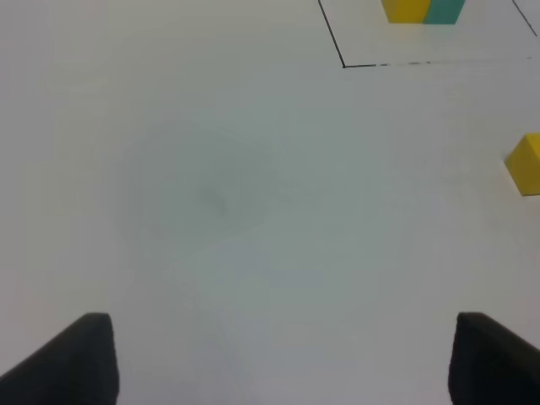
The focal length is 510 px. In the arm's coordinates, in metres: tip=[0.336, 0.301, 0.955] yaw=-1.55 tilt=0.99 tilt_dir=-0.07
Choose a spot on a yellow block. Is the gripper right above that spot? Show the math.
Yellow block: pixel (524, 160)
Where the gripper would land: below the picture
Gap right in the picture: about 0.236 m
Gap up in the picture: about 0.226 m
Picture right, in the arm's axes = (cos(yaw), sin(yaw)) = (cos(-1.55), sin(-1.55)) = (0.021, -1.000)
Picture up, in the arm's axes = (-sin(yaw), cos(yaw)) = (1.000, 0.021)
Move = gap right * picture right + gap up * picture up = 0.236 * (0.021, -1.000) + 0.226 * (1.000, 0.021) = (0.231, -0.231) m
Target = tip + move = (0.336, 0.301) + (0.231, -0.231) = (0.567, 0.070) m
Distance to move = sqrt(0.231^2 + (-0.231)^2) = 0.327 m
Lined up (within 0.02 m)? 0.327 >= 0.02, so no
